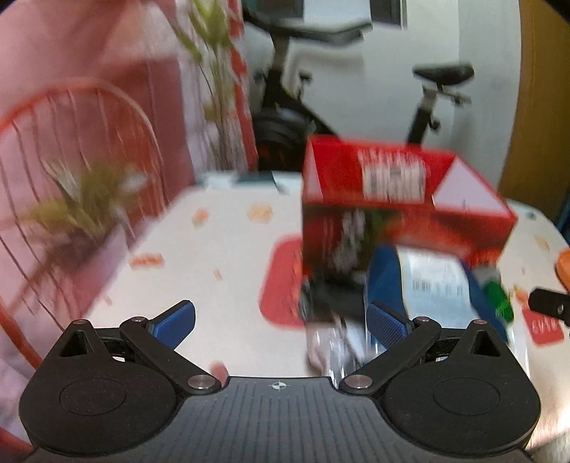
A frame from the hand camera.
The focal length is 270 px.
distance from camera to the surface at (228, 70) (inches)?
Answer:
about 25.2 inches
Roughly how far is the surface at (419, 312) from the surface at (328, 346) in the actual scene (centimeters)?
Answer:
about 9.9 centimeters
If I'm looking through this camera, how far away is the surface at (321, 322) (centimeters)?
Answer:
about 28.3 centimeters
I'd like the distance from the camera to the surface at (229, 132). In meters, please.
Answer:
about 0.729 meters
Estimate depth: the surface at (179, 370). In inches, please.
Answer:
about 2.4 inches
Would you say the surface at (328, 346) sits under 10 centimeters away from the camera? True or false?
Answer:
false
